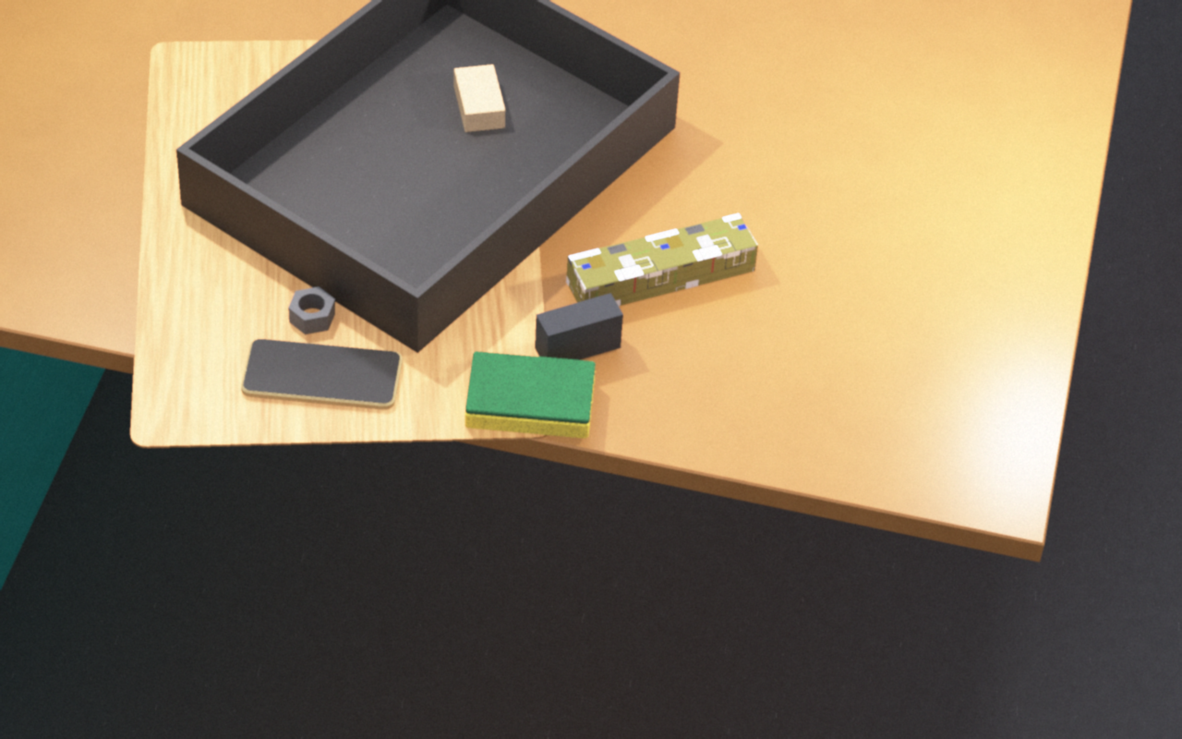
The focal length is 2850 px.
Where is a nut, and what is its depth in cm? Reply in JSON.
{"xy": [308, 302], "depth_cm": 267.3}
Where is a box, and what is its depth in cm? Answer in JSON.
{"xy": [479, 98], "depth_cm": 284.2}
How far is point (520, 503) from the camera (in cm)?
347.4
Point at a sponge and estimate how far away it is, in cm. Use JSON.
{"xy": [530, 394], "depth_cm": 258.5}
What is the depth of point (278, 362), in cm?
262.2
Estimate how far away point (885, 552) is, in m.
3.448
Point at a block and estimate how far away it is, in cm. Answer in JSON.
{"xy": [580, 329], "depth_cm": 262.0}
